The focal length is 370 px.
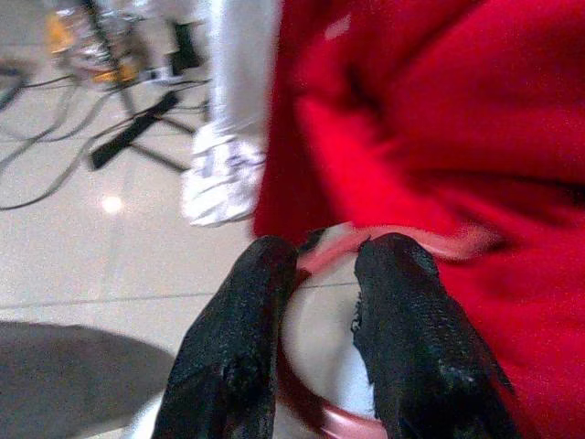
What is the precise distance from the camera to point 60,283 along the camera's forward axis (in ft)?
2.845

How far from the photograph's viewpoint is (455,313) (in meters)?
0.064

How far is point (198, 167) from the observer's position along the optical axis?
1078mm

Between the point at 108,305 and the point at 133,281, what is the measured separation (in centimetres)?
7.6

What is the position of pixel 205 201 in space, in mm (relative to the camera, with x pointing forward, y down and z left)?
(993, -34, 238)

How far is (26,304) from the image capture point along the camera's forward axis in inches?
32.79

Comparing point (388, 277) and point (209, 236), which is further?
point (209, 236)

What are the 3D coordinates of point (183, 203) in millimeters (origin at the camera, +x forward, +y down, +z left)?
(1019, -29, 306)

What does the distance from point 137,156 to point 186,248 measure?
372mm

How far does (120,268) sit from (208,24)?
2.026 ft

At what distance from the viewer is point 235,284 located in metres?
0.073

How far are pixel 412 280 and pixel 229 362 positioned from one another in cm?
3.9

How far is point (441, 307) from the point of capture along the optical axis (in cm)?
6.5

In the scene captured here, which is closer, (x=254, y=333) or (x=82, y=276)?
(x=254, y=333)

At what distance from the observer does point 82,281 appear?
2.873 ft

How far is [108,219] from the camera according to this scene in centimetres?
97.6

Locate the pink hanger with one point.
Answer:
(402,231)

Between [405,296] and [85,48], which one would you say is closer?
[405,296]
